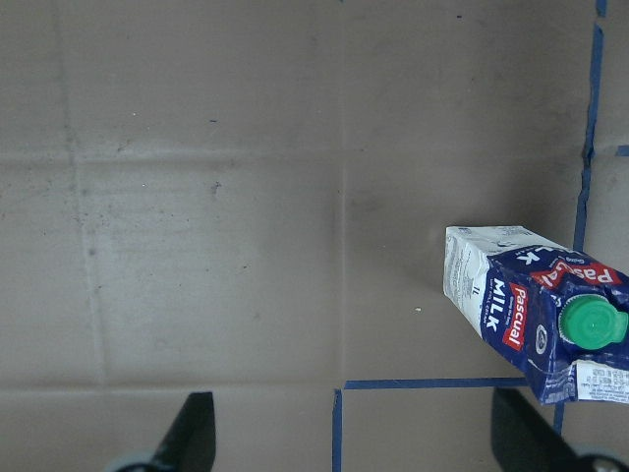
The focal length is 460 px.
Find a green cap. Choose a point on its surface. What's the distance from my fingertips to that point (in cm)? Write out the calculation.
Where the fingertips would meet: at (350, 402), depth ≈ 16.0 cm
Green cap: at (591, 324), depth ≈ 26.3 cm
Ahead = object depth - fingertip depth = 26.3 - 16.0 = 10.3 cm
Right of the fingertips ≈ 14.7 cm
Down from the fingertips ≈ -0.8 cm
Straight-line distance = √(ahead² + right² + down²) = √(10.3² + 14.7² + (-0.8)²) = 18.0 cm
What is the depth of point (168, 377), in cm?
47.1
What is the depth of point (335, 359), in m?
0.469
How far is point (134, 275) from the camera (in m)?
0.449
